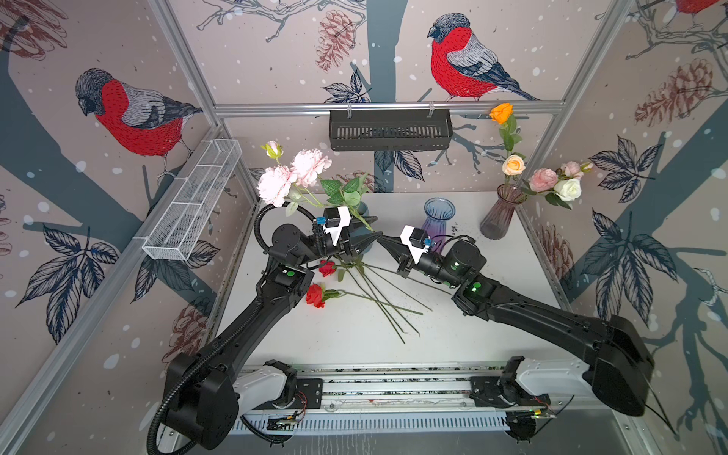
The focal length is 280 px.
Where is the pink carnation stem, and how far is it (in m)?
(544, 179), 0.829 m
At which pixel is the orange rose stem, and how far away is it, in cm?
(501, 113), 90.5 cm
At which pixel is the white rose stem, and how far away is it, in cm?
(565, 190), 66.8 cm
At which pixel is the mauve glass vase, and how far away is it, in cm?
(494, 225), 106.2 cm
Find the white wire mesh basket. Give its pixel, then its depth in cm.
(212, 163), 91.9 cm
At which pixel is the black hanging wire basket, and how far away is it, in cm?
(365, 132), 109.6 cm
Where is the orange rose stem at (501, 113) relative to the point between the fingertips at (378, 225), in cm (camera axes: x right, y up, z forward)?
41.0, 36.2, 27.9
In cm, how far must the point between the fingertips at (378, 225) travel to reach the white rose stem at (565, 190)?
46.3
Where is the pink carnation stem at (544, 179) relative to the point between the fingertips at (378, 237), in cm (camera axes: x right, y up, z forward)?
50.2, 16.2, 17.5
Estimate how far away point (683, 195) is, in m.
0.580
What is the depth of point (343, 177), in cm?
122.9
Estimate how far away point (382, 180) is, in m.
1.246
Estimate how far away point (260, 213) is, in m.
0.476
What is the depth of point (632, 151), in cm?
70.7
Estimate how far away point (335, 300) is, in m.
0.919
